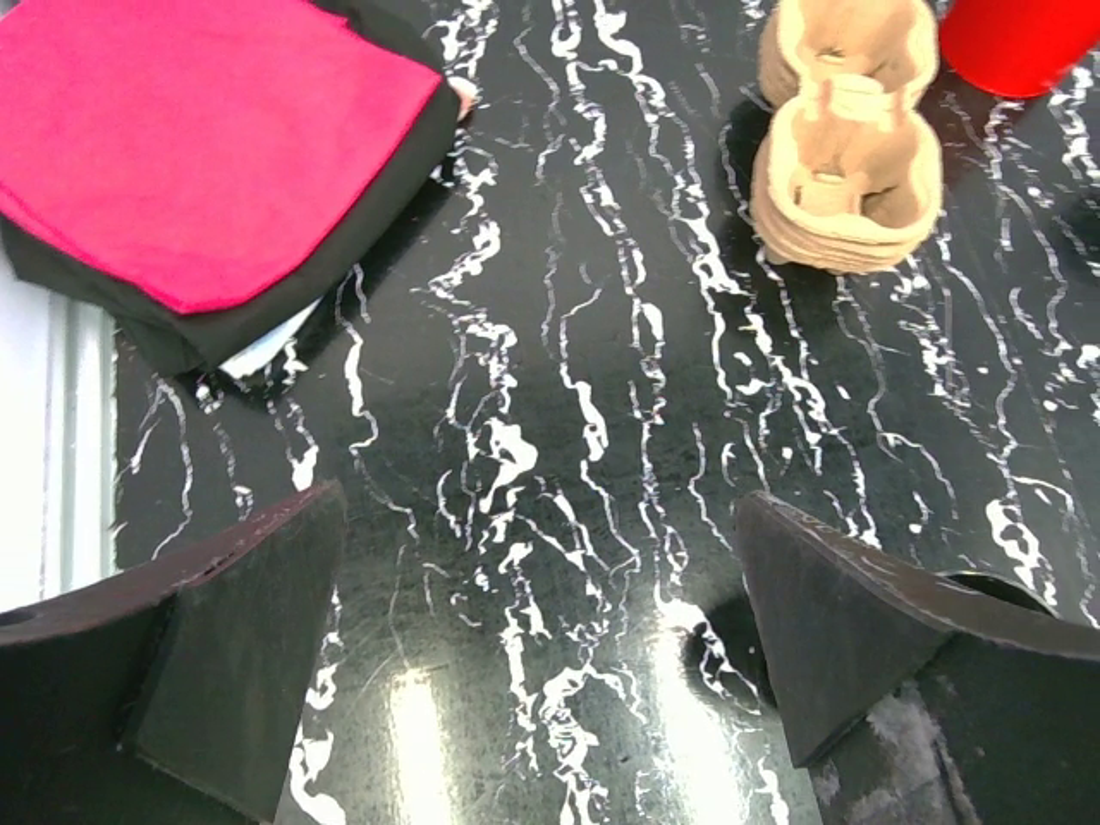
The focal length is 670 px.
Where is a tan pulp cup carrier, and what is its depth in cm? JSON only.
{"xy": [849, 164], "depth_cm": 44.4}
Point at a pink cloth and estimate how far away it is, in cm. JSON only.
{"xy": [189, 141], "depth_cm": 41.2}
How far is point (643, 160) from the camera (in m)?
0.488
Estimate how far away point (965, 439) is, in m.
0.435
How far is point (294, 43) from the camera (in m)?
0.442
